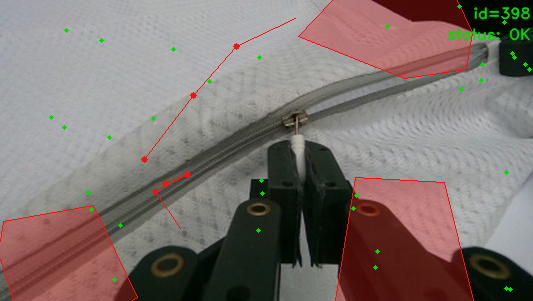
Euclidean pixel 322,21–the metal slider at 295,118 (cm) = 21.7
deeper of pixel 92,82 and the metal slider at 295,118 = pixel 92,82
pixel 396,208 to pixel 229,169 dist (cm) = 9.7
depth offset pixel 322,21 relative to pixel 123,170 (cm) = 19.8
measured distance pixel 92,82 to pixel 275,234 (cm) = 18.4
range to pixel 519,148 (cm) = 17.9
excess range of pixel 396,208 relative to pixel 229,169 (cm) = 3.3
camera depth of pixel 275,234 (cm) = 6.3
